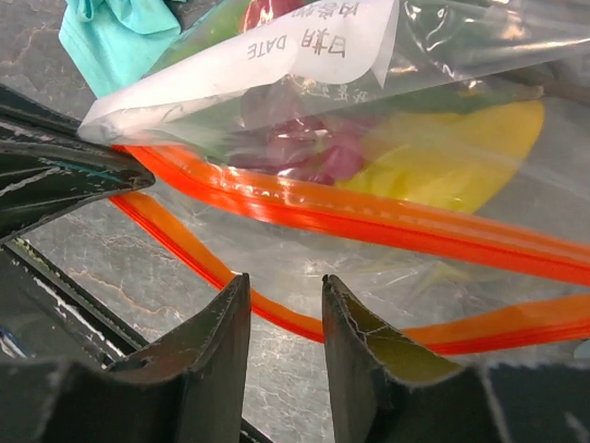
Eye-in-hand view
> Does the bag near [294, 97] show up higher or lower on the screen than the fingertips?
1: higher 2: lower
1
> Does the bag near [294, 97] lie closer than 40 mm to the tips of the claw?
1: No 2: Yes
1
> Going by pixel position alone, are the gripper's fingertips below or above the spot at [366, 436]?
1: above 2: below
1
